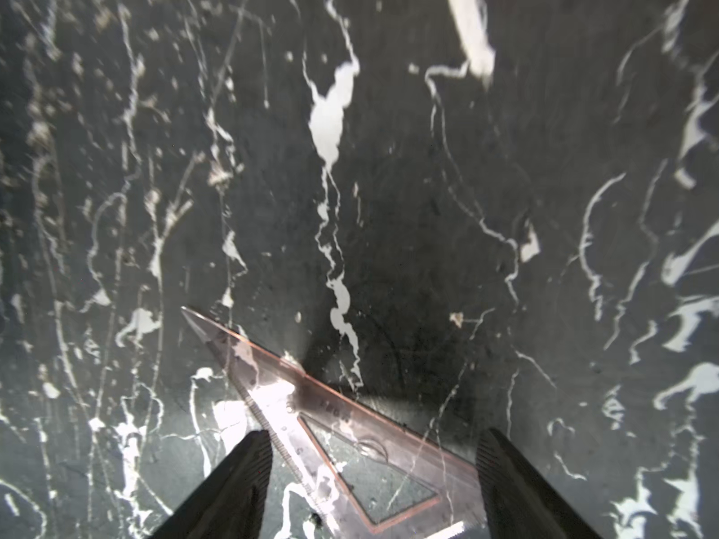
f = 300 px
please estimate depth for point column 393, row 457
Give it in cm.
~11.0 cm
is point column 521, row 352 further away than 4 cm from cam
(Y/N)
Y
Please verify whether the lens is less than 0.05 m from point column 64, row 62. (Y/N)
N
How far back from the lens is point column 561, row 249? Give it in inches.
~3.5 in
